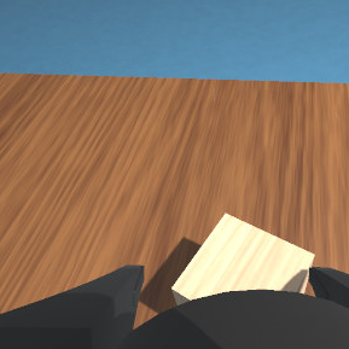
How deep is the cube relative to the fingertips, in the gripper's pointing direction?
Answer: About 0.7cm.
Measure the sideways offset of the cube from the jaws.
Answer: Right by 0.7cm.
